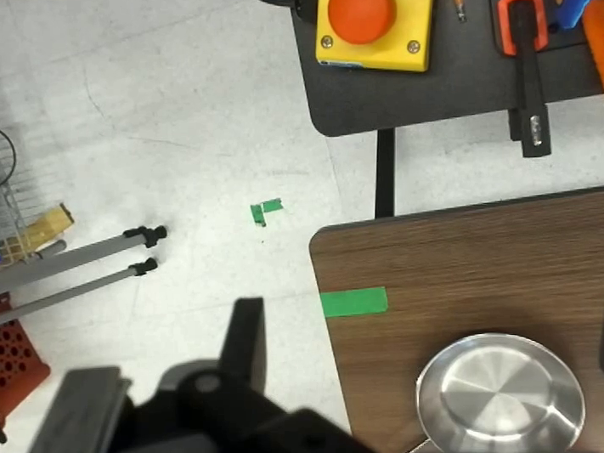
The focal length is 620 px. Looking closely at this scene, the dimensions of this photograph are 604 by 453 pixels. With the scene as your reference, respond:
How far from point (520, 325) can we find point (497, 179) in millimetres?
747

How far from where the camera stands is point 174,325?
1546 mm

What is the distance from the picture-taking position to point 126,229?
1.49m

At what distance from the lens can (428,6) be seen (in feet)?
1.38

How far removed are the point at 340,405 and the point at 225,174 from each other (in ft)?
1.99

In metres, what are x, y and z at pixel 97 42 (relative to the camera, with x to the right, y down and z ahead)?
(-0.436, -0.393, 1.369)

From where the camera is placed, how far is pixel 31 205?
1.54 metres

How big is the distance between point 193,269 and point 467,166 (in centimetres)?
67.3

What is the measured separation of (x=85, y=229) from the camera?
152.2cm

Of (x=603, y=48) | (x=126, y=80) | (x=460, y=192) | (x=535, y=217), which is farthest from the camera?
(x=126, y=80)

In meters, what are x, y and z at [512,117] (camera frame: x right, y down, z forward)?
(0.160, -0.082, 0.471)

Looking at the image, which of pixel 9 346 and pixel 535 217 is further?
pixel 9 346

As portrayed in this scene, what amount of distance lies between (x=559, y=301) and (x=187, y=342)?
1176 millimetres

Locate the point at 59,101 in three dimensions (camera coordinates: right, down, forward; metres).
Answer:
(-0.544, -0.279, 1.438)

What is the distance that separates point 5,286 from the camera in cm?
118.2

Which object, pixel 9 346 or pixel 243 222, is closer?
pixel 243 222

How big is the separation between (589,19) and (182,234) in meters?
1.16

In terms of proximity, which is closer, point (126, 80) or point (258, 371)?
point (258, 371)

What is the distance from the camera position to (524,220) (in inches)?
19.69

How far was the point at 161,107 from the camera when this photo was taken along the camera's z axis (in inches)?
54.14

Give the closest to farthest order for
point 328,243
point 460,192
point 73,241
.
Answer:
point 328,243, point 460,192, point 73,241

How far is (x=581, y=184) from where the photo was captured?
3.855ft

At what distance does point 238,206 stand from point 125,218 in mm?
287
